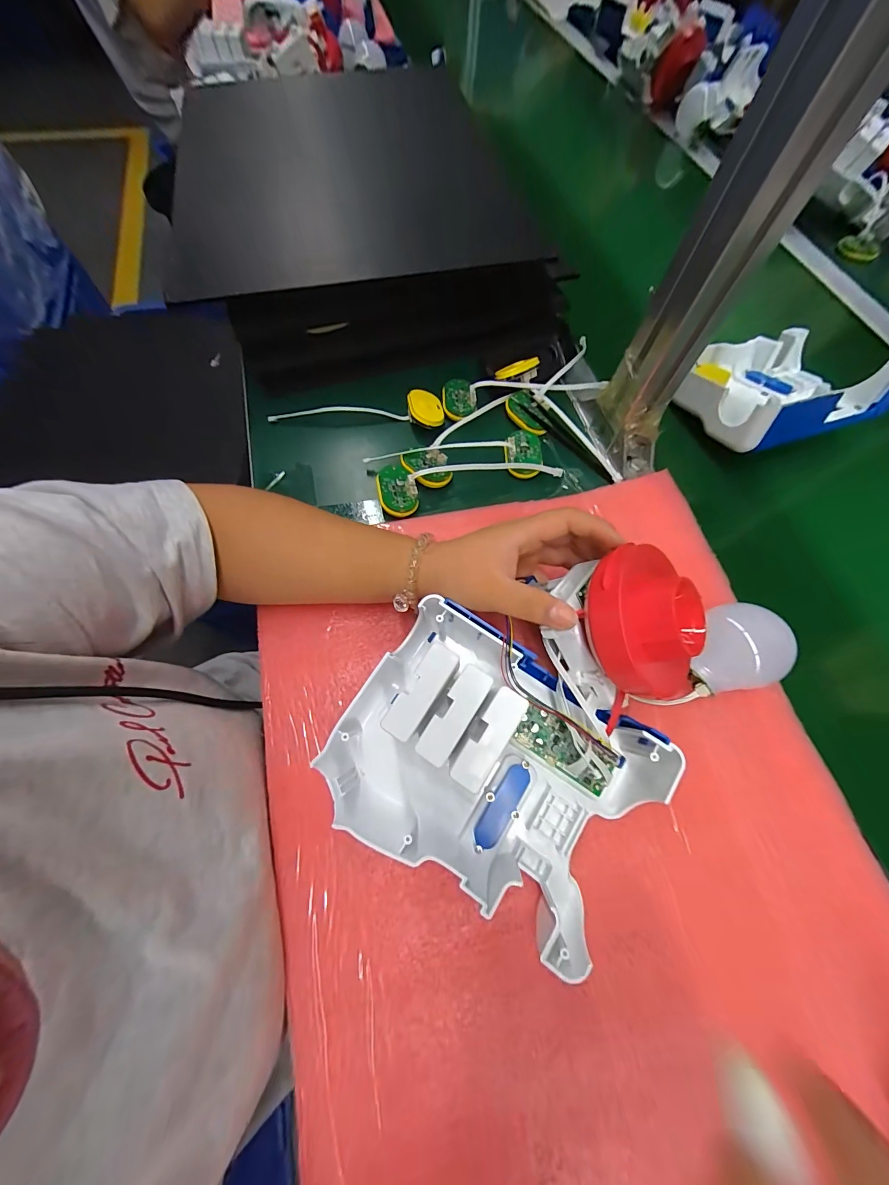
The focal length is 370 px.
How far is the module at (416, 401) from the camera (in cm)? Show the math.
Opposite edges: (271, 415), (444, 421)
Physical span ≈ 17.9 cm
Span in the image = √((444 - 271)² + (421 - 415)²) = 173 px
Depth = focal length × physical span / span in the image = 370 × 17.9 / 173 = 38.3 cm
